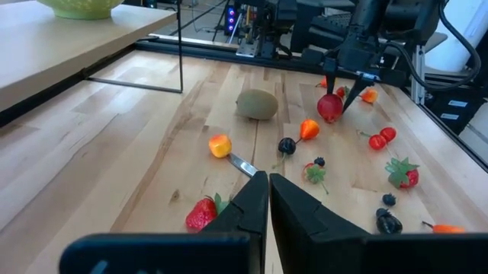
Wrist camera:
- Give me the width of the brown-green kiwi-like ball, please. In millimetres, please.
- 50 millimeters.
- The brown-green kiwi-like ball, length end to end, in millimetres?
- 71 millimeters.
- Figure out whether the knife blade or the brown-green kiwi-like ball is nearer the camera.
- The knife blade.
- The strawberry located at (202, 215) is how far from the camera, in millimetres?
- 238 millimeters.
